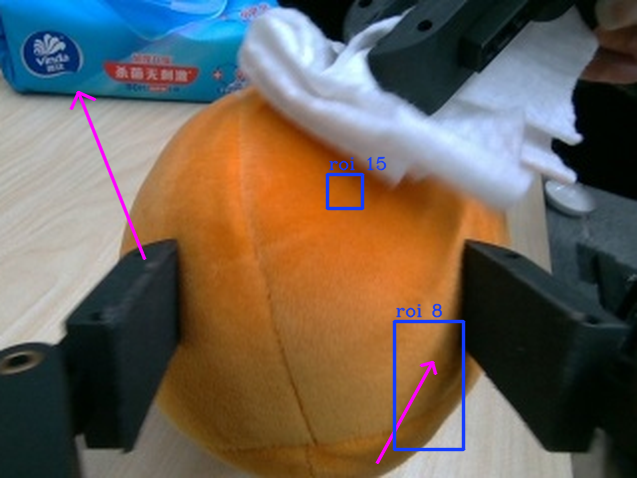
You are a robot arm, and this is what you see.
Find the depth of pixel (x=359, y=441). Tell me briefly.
Along the camera's viewing axis, pixel (x=359, y=441) is 0.078 m out.
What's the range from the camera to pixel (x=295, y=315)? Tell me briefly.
Pixel (x=295, y=315) has a depth from the camera of 0.074 m.
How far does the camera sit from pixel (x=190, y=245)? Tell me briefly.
Pixel (x=190, y=245) lies at roughly 0.079 m from the camera.
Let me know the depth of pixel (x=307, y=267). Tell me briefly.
Pixel (x=307, y=267) has a depth from the camera of 0.075 m.
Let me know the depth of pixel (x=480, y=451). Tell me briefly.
From the lens, pixel (x=480, y=451) is about 0.173 m away.
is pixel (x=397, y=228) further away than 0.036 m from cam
Yes
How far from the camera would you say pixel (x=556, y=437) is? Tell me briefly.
From where the picture was taken, pixel (x=556, y=437) is about 0.068 m away.
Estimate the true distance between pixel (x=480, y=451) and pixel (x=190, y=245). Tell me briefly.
The straight-line distance between pixel (x=480, y=451) and pixel (x=190, y=245) is 0.151 m.
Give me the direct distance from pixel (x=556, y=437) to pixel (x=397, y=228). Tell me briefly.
From pixel (x=556, y=437) to pixel (x=397, y=228) it is 0.041 m.
